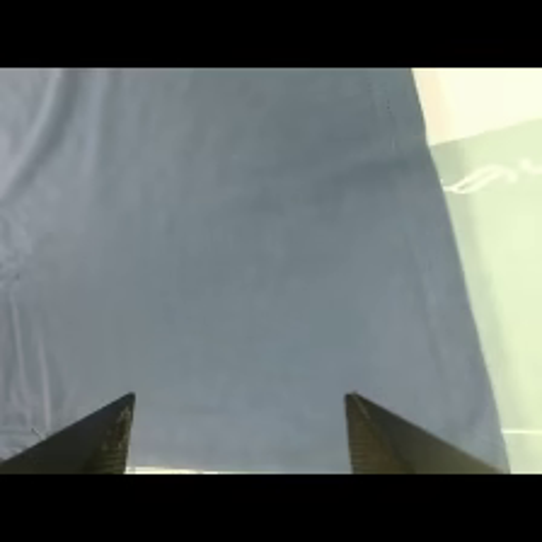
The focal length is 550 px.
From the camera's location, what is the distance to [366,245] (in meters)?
0.283

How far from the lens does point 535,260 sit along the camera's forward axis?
0.792 ft

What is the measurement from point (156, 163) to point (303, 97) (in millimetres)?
107

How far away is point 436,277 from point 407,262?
1.5cm

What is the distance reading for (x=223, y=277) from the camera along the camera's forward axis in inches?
13.27

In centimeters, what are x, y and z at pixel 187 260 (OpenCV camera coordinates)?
(-3.0, -2.6, 35.1)

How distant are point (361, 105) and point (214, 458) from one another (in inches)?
9.29

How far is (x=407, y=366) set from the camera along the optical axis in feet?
0.928

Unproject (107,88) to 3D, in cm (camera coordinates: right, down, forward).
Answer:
(-8.2, -13.7, 35.8)

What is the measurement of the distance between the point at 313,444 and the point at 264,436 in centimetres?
3.3

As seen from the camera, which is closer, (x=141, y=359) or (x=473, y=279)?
(x=473, y=279)

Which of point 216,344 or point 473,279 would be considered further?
point 216,344

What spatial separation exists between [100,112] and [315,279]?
185 mm

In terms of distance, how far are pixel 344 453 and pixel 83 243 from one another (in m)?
0.231

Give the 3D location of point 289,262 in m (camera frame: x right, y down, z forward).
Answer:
(0.030, -0.022, 0.310)

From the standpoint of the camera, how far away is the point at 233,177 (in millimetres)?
320

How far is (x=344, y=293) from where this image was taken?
0.968ft

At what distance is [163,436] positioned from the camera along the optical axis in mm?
393

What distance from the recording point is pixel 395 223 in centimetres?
27.3

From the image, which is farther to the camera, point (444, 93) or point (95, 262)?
point (95, 262)

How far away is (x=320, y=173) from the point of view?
0.951 feet
